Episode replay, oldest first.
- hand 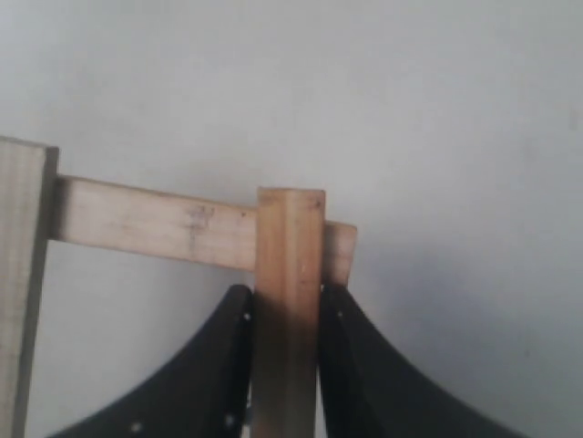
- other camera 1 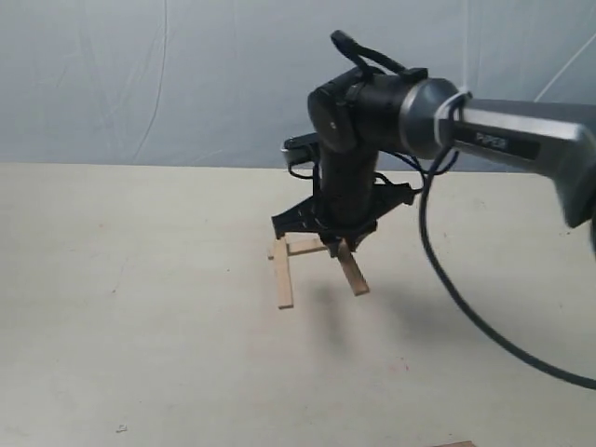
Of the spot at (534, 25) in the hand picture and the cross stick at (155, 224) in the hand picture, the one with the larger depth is the spot at (534, 25) in the hand picture.
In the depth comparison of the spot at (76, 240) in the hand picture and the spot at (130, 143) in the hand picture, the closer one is the spot at (76, 240) in the hand picture.
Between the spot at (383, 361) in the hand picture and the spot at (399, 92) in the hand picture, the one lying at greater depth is the spot at (399, 92) in the hand picture.
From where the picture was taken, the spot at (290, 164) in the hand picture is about 21 centimeters away.
